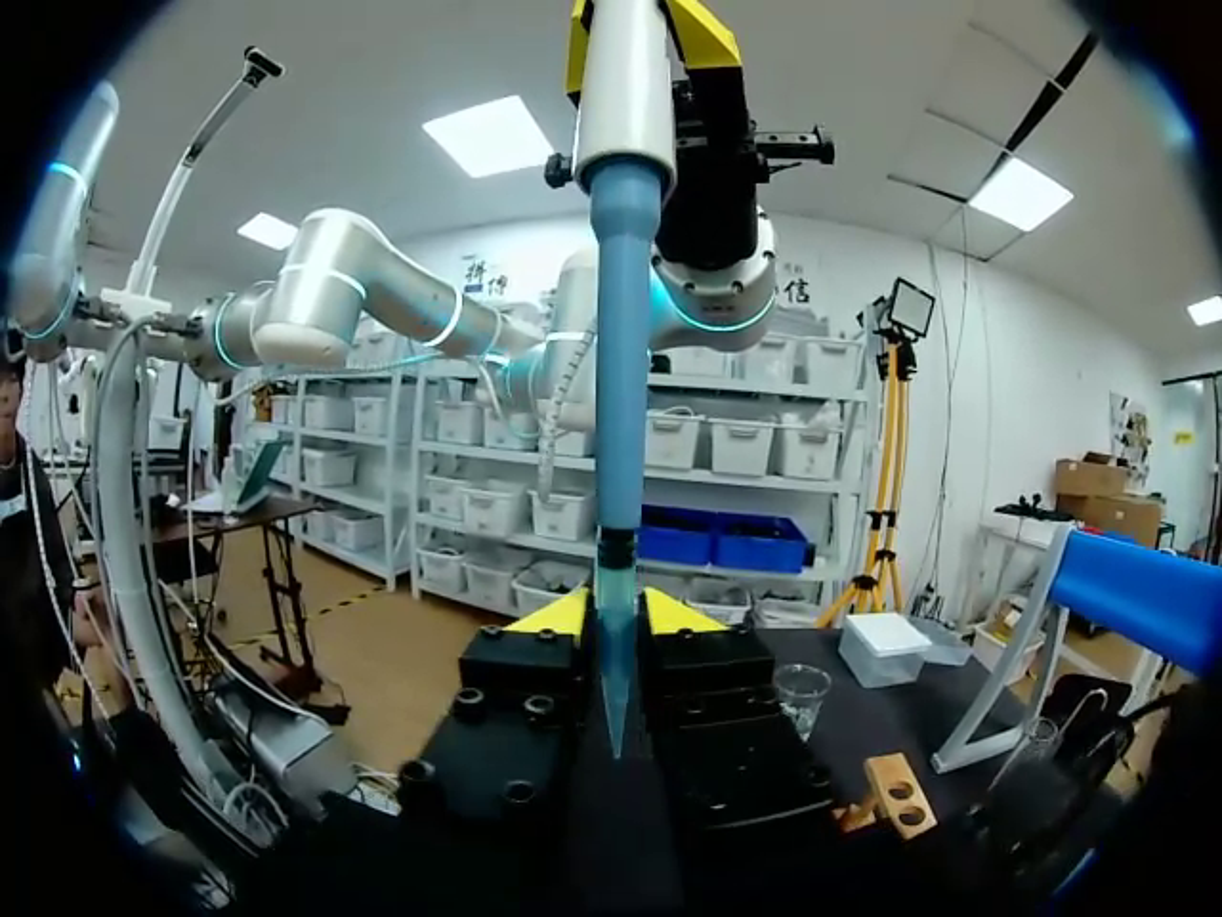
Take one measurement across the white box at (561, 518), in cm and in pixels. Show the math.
Real size ≈ 24.1 cm
Endpoints: (561, 491), (561, 539)
Size in pixels = 539 - 491 = 48 px
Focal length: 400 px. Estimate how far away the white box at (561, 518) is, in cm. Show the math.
Depth = focal length * real size / size in pixels = 400 * 24.1 / 48 = 200.8 cm
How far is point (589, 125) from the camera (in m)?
0.07
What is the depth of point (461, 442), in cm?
209.7
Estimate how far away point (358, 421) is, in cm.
219.6
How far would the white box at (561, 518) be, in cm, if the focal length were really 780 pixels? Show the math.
Depth = focal length * real size / size in pixels = 780 * 24.1 / 48 = 391.6 cm
